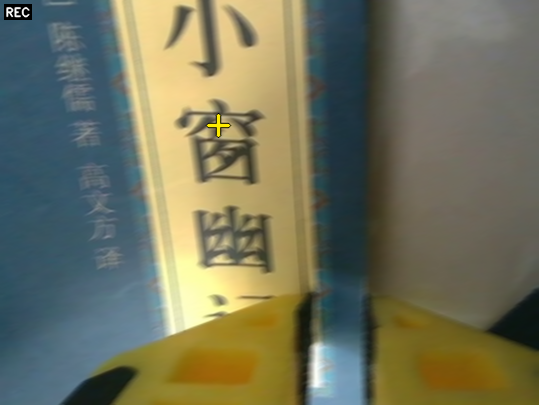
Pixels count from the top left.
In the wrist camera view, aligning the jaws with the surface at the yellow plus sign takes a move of 0.019 m to the left and 0.042 m up.
